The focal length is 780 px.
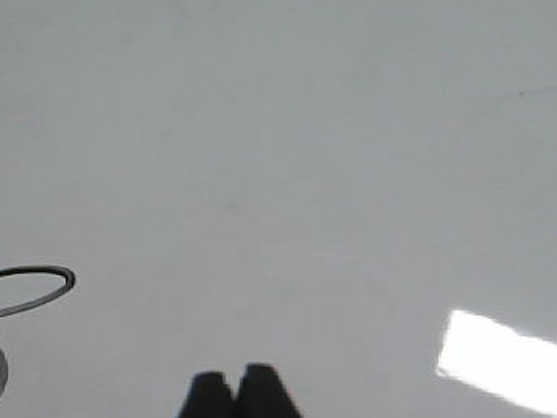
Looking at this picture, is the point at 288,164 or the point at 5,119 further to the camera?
the point at 5,119

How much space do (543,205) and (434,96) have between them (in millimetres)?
71

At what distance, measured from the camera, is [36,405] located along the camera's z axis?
302mm

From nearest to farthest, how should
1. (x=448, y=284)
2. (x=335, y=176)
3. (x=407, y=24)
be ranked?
(x=448, y=284) < (x=335, y=176) < (x=407, y=24)

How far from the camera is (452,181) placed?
0.325m

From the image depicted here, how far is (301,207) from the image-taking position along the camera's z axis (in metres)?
0.331

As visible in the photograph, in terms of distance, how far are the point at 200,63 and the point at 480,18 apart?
0.443 feet

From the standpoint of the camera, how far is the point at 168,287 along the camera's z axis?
0.320 meters

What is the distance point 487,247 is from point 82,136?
0.195 metres

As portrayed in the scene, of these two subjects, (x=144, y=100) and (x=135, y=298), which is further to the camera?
(x=144, y=100)

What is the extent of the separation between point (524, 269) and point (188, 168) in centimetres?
14.9

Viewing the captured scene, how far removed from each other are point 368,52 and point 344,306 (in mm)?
133

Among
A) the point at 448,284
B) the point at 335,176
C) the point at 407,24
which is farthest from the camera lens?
the point at 407,24

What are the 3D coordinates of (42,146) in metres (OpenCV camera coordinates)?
(-0.115, -0.030, 0.377)

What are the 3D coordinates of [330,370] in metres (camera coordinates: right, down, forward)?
(0.019, 0.060, 0.289)

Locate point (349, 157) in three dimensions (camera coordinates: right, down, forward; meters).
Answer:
(0.031, -0.022, 0.341)

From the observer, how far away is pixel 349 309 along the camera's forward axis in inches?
11.86

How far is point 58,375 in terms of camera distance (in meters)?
0.307

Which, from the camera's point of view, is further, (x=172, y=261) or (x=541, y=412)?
(x=172, y=261)

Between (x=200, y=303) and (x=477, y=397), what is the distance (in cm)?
11.1

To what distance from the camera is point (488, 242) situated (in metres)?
0.307

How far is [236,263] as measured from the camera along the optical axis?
1.053 feet

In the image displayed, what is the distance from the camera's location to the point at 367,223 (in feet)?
1.054
